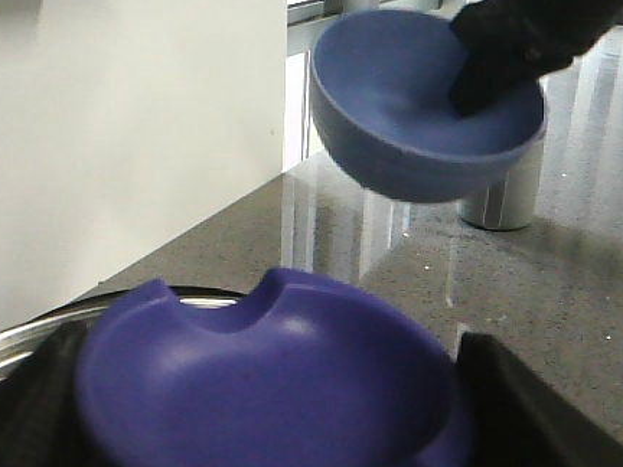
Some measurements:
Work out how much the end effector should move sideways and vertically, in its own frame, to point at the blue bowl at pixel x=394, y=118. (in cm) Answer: right by 8.1 centimetres, down by 5.6 centimetres
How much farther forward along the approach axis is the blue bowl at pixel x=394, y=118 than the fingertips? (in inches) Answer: 13.8 inches
